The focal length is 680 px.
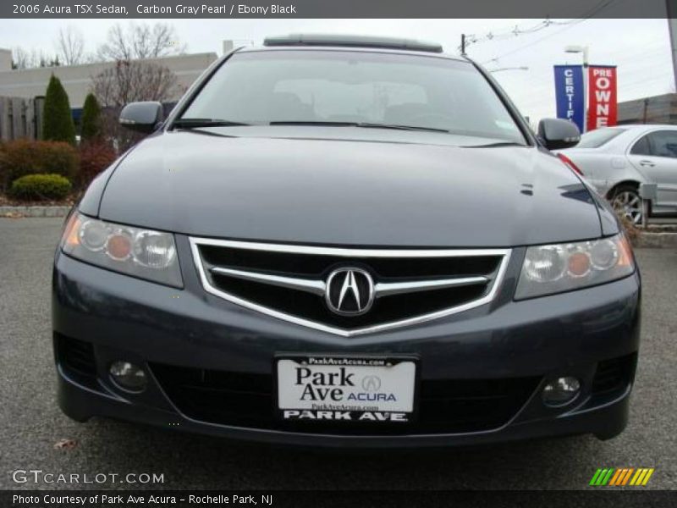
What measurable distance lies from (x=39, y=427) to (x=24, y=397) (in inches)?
13.5

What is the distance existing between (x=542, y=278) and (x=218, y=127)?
4.71 feet

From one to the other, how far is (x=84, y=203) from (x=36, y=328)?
202 cm

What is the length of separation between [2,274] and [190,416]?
4159 millimetres

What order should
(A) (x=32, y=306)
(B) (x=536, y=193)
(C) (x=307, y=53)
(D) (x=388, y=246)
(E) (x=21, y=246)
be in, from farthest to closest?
(E) (x=21, y=246) > (A) (x=32, y=306) > (C) (x=307, y=53) > (B) (x=536, y=193) > (D) (x=388, y=246)

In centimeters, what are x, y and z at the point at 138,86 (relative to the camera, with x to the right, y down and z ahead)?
(-704, -588, 2383)

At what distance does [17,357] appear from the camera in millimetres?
3242

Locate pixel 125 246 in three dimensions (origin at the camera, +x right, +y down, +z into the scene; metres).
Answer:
(-0.58, -0.02, 1.85)

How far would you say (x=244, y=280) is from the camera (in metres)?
1.74

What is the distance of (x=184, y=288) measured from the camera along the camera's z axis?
1.75 m

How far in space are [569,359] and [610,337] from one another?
0.47 ft

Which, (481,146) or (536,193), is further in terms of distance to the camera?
(481,146)

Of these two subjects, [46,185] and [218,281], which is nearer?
[218,281]

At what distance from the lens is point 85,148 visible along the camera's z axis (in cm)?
1352

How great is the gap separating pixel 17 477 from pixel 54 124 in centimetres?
1428

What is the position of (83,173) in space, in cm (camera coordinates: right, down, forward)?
(-476, -149, 1266)

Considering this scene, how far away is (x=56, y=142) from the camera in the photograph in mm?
12469

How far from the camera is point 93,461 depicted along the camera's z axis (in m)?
2.20

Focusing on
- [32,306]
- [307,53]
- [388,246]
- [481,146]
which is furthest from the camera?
[32,306]

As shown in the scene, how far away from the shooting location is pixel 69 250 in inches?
76.2

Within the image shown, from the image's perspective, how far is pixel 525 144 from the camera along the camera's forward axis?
107 inches

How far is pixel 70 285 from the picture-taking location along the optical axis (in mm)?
1841

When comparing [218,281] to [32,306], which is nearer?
[218,281]
